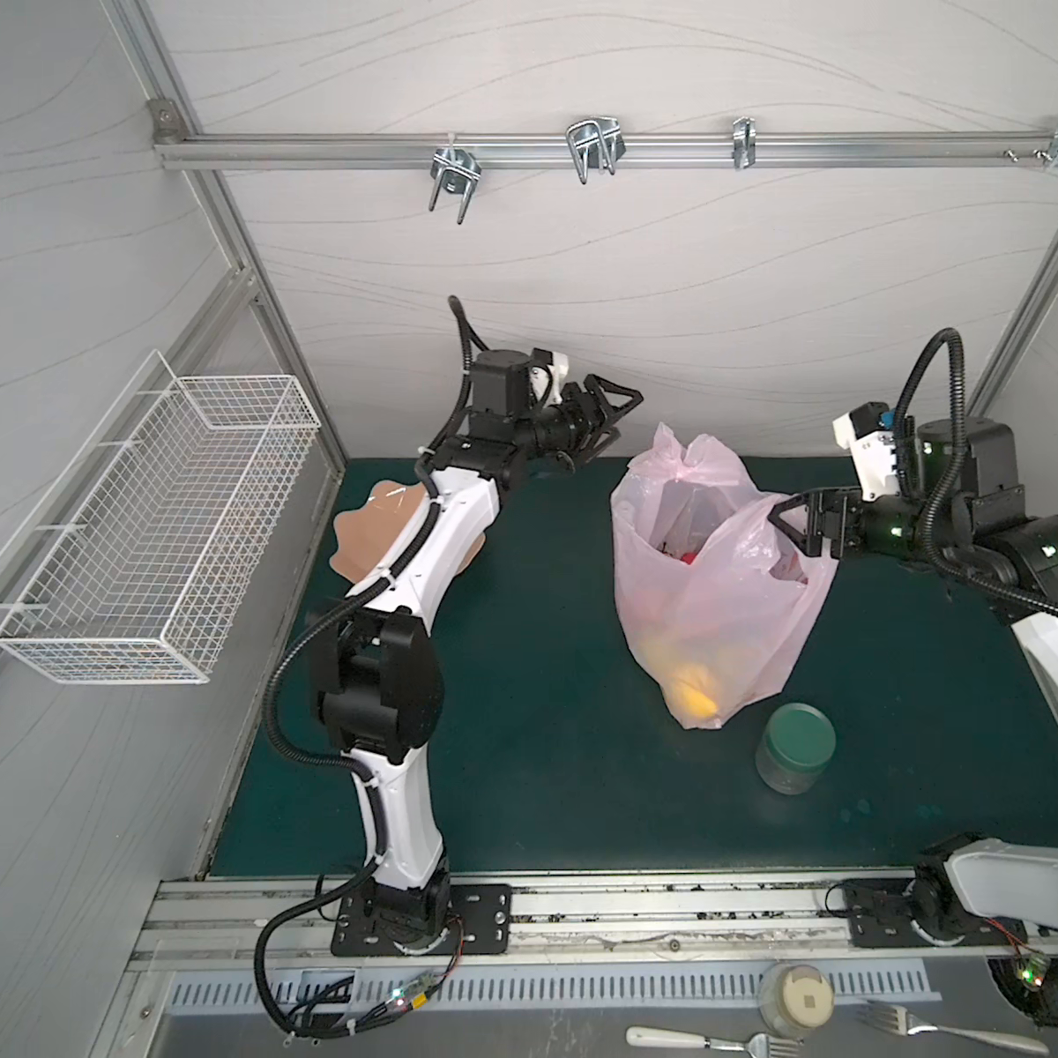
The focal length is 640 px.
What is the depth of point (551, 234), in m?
0.94
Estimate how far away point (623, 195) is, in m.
0.90
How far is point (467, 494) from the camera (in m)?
0.62
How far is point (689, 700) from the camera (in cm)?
87.6
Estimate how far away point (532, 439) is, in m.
0.74
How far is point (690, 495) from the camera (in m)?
1.02
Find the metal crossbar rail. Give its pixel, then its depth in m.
(973, 147), 0.815 m
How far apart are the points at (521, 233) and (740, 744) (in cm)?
78.6
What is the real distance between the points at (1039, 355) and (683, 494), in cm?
61.6
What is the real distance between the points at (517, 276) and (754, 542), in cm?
57.4
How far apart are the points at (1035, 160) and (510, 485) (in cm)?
77.6
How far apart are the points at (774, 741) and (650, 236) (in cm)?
71.1
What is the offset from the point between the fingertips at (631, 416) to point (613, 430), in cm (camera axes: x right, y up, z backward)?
-2.5, -1.5, -2.5
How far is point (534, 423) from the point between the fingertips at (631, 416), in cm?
15.3
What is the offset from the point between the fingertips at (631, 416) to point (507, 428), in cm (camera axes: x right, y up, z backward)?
-13.6, -3.7, 14.9
